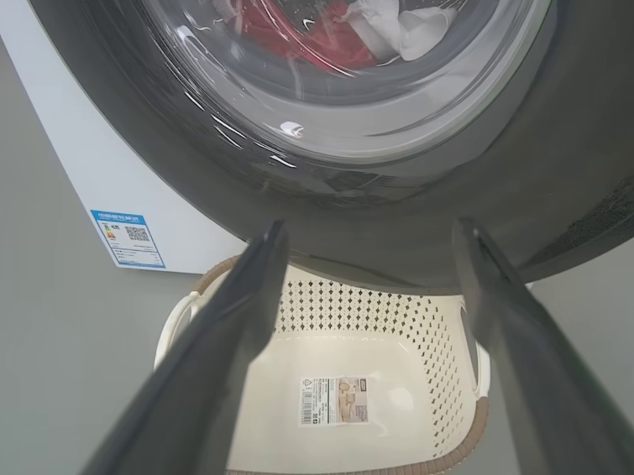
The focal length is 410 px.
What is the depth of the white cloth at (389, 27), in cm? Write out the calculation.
Real size ≈ 10.1 cm
Edge pixels: (345, 18), (441, 39)
Size in the image = √((441 − 345)² + (39 − 18)²) = 98 px
Depth = focal length × real size / size in the image = 410 × 10.1 / 98 = 42.3 cm
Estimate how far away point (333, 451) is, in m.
0.448
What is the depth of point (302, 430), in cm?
46.1
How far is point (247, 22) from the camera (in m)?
0.394
